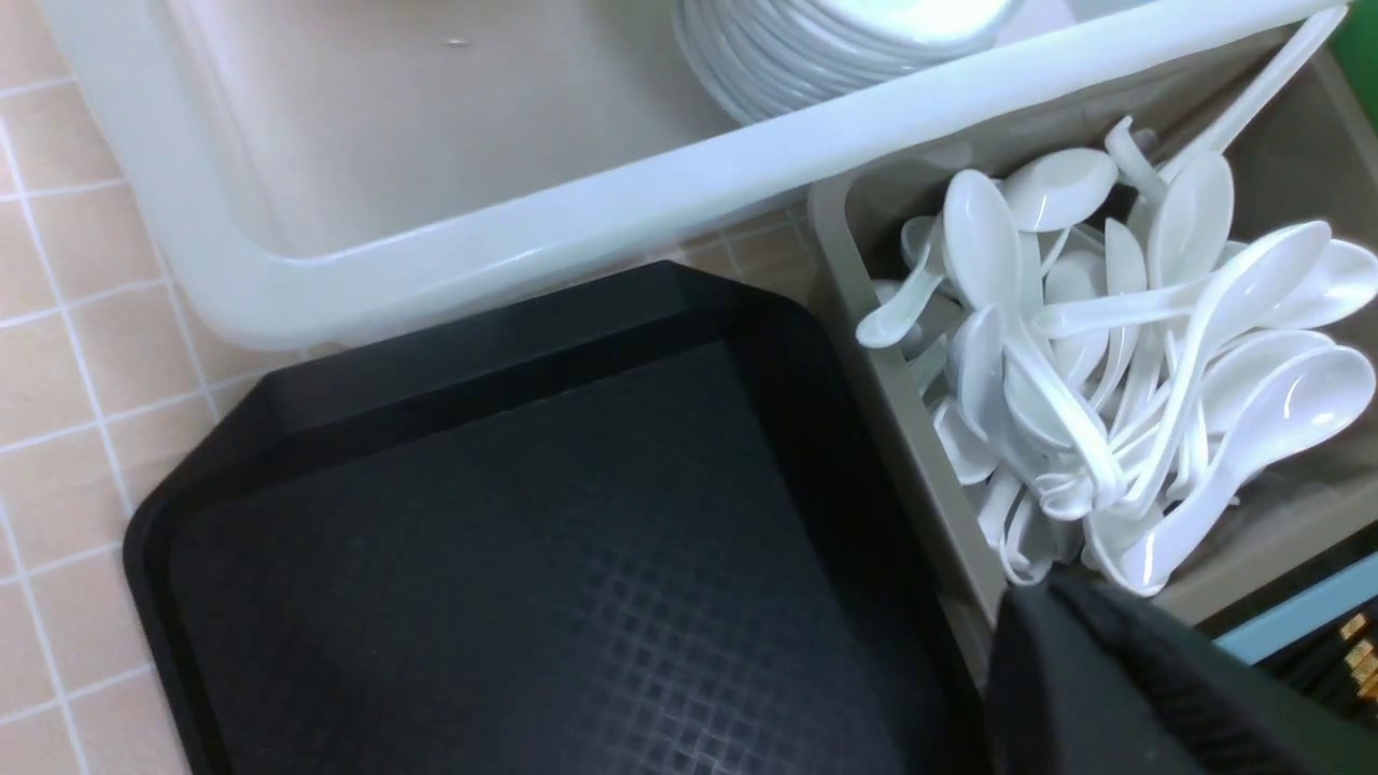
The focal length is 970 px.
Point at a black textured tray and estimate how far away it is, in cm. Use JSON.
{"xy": [523, 550], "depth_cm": 41.4}
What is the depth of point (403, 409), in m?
0.390
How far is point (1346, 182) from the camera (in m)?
0.464
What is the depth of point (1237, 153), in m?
0.512
